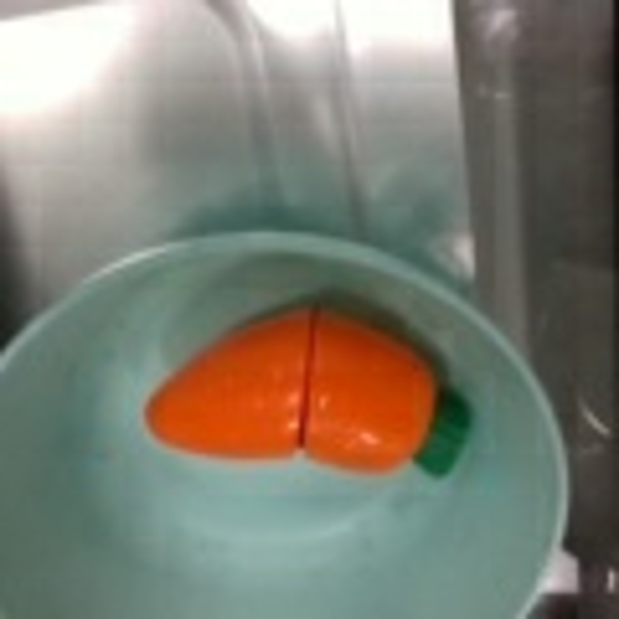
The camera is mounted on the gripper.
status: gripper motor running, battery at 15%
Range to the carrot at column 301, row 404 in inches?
roughly 7.0 in
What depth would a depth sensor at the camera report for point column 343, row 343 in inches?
roughly 7.1 in
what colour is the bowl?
the bowl is a pale teal green.
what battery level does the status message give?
the battery is at 15%.
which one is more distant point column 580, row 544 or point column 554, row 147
point column 580, row 544
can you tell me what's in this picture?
a toy carrot with a cut line across its middle is lying in a bowl on a shiny metal surface.
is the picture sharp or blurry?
pretty blurry and low-res
